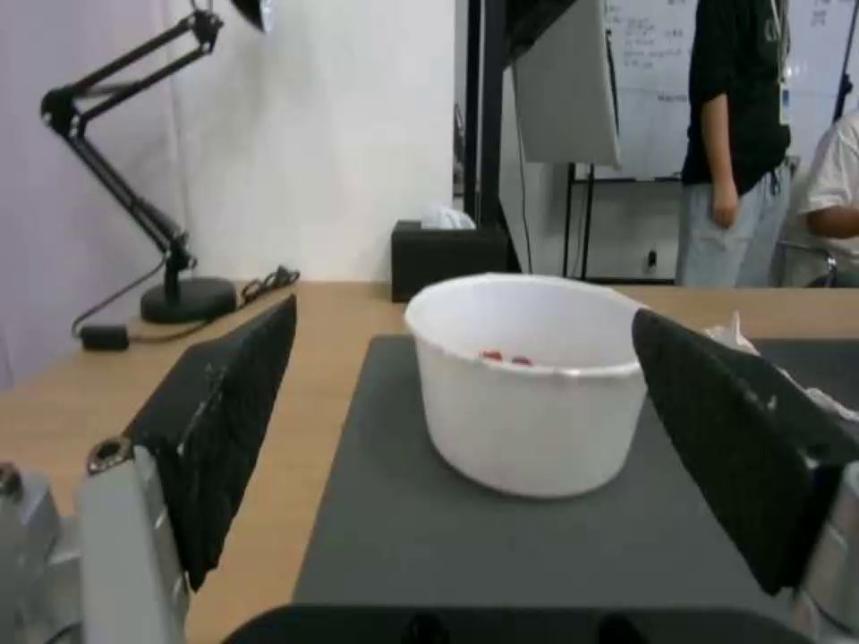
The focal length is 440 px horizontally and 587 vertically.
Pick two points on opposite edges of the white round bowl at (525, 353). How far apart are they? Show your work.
Real span ≈ 21.6 cm
Opposite edges: (521, 276), (533, 495)
Apparent span = √((533 - 521)² + (495 - 276)²) = 219 px
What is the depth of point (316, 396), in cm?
50.6
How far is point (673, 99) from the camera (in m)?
2.643
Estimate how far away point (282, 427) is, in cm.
45.4
